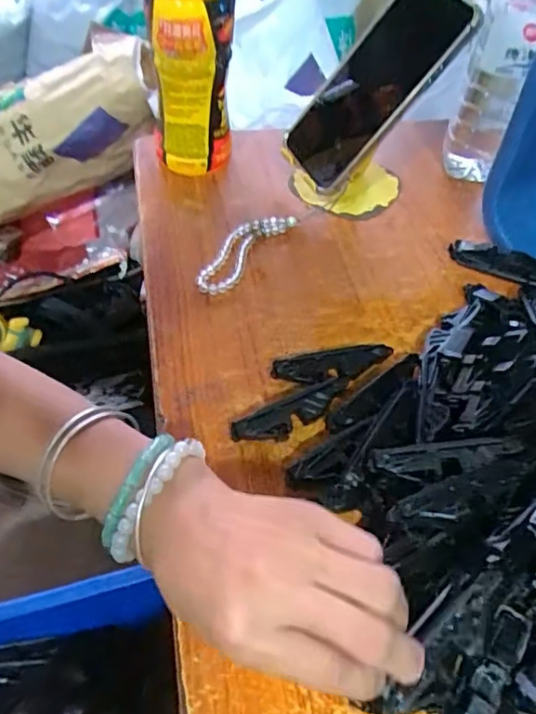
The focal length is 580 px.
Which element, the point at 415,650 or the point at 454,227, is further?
the point at 454,227

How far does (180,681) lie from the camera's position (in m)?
0.280

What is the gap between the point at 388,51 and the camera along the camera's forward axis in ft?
1.704

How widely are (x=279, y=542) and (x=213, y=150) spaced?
1.222ft

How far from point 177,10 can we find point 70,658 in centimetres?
59.7

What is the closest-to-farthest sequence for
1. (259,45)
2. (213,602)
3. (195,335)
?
(213,602) → (195,335) → (259,45)

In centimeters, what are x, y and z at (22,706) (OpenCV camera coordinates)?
(-23.0, 32.6, 56.6)

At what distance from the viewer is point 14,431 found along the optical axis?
11.98 inches

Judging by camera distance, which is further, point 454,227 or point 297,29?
point 297,29

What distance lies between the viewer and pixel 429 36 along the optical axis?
490 mm

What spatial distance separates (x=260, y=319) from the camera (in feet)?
1.370

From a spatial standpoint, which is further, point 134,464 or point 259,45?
point 259,45

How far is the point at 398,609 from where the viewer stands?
227 millimetres

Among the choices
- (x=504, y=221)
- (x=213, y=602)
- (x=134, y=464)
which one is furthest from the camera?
(x=504, y=221)

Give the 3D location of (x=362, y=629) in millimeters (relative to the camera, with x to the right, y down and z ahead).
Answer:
(34, 98, 220)

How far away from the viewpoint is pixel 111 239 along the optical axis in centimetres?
78.9

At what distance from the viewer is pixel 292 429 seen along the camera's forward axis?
0.361m

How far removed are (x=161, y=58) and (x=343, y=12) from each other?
2.298ft

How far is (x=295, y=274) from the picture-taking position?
0.453 m

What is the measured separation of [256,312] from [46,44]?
100.6cm

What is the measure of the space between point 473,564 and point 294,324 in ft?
0.643

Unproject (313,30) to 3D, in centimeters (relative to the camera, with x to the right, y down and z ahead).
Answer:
(7.6, -54.6, 93.5)

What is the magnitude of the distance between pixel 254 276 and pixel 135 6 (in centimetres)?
93.5
